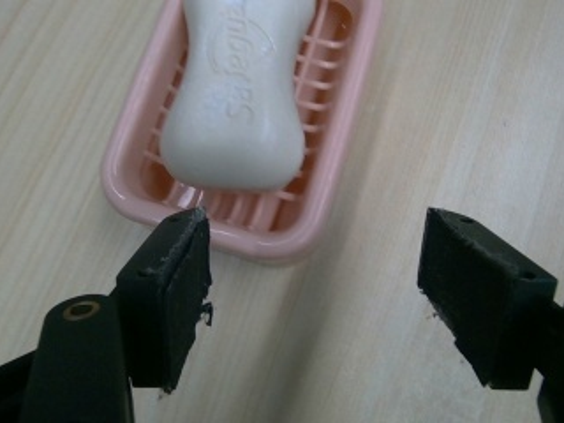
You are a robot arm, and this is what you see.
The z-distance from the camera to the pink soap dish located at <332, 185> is 5.3in.
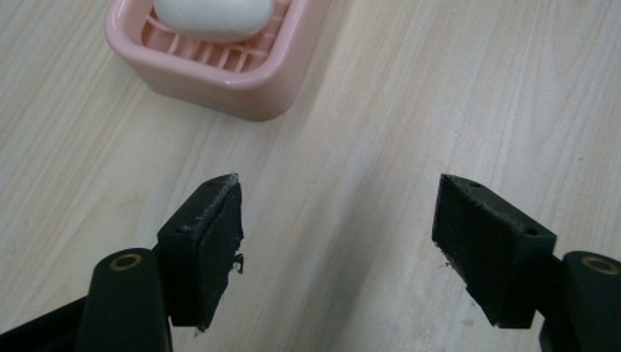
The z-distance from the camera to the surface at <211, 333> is 5.6in.
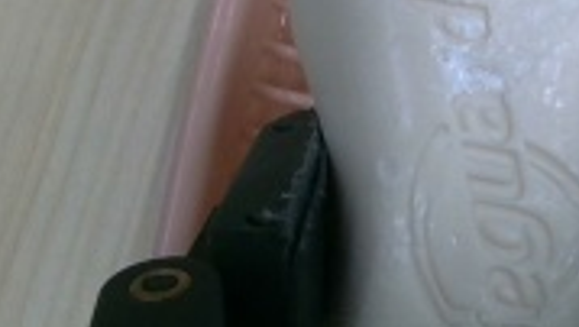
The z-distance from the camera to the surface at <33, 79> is 7.5in.
